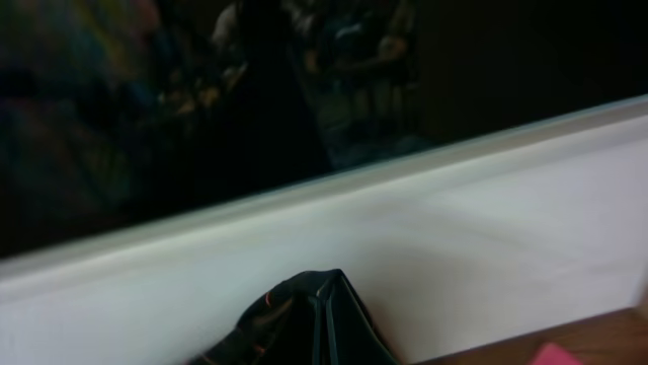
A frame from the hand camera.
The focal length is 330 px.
depth reading for the spot at pixel (x=521, y=144)	14.2 inches
nearer to lens (the spot at pixel (x=594, y=171) / the spot at pixel (x=217, y=340))	the spot at pixel (x=594, y=171)
the spot at pixel (x=510, y=168)/the spot at pixel (x=533, y=303) closer to camera	the spot at pixel (x=510, y=168)
